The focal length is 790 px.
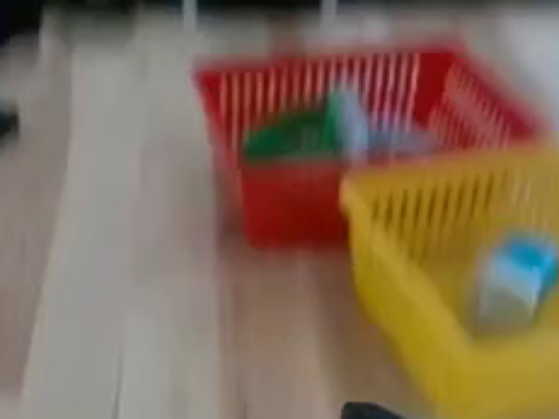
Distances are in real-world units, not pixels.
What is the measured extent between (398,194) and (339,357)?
0.08 meters

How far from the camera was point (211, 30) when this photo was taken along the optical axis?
62.6 centimetres

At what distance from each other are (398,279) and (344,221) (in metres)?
0.09

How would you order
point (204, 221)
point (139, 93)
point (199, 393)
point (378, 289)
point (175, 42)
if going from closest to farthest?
point (199, 393)
point (378, 289)
point (204, 221)
point (139, 93)
point (175, 42)

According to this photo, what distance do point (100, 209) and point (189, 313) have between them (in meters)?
0.10

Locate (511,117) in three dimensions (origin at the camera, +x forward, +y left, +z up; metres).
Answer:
(0.435, -0.111, 0.044)

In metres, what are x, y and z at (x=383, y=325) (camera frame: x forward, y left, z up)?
(0.373, -0.045, -0.053)

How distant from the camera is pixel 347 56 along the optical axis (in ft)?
1.57

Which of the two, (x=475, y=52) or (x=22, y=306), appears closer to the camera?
(x=22, y=306)

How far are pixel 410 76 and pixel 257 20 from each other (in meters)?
0.19

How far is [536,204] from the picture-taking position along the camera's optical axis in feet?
1.35

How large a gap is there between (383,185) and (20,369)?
0.599 feet

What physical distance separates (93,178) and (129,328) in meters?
0.13

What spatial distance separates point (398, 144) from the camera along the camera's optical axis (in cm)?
44.2

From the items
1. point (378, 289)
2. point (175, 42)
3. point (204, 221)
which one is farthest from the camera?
point (175, 42)

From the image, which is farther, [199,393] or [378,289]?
[378,289]

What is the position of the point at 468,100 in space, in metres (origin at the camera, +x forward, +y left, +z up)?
(0.471, -0.098, 0.057)

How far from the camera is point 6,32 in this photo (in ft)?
0.84

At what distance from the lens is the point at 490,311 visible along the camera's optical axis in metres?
0.37

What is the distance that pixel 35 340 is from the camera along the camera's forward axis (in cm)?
35.0

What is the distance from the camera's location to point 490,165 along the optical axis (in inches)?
15.39

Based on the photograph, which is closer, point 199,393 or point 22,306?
point 199,393

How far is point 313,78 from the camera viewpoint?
0.48 meters
